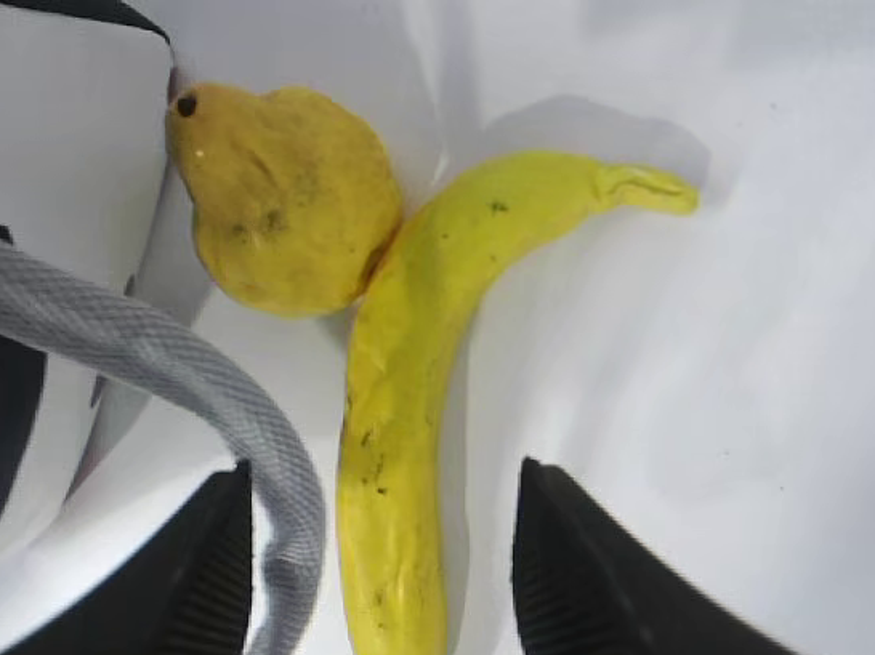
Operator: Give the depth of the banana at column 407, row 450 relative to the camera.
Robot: around 241 mm
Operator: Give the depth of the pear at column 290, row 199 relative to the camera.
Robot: around 229 mm
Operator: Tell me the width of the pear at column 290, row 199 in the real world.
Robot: around 64 mm
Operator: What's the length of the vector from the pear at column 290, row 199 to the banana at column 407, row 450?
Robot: around 83 mm
